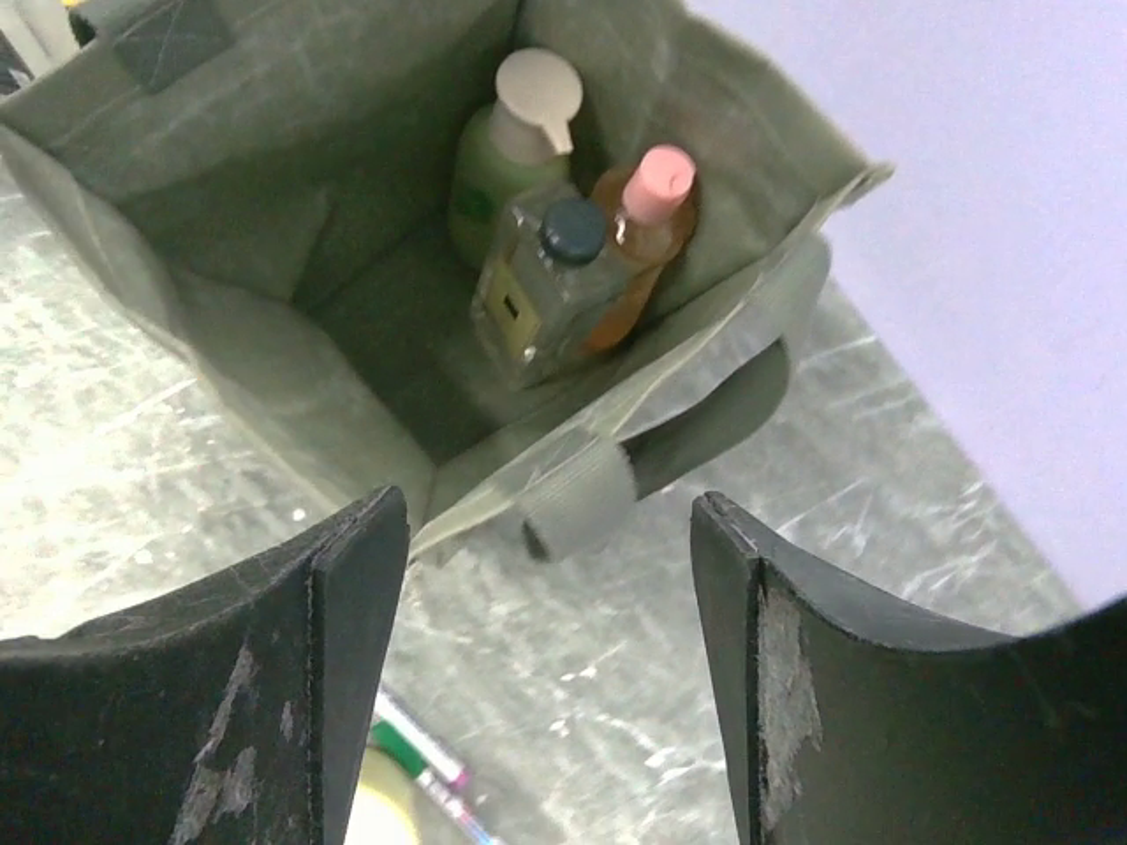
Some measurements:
[request] Give your best guess for how wide the pink cap at (643, 212) is. Report lengths in m.
[reply] Just about 0.030 m.
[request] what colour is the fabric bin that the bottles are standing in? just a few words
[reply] greyish green
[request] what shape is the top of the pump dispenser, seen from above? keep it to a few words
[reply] round with a small spout
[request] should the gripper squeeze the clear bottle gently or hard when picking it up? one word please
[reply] gently
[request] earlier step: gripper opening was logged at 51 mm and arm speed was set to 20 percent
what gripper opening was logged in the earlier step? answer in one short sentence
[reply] the gripper opening was logged at 51 mm.
